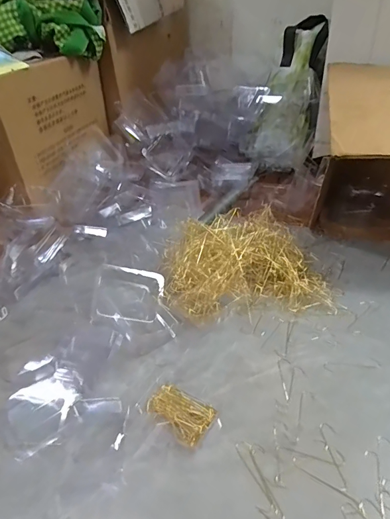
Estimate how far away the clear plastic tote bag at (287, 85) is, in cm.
80.6
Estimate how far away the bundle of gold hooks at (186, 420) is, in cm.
38.9
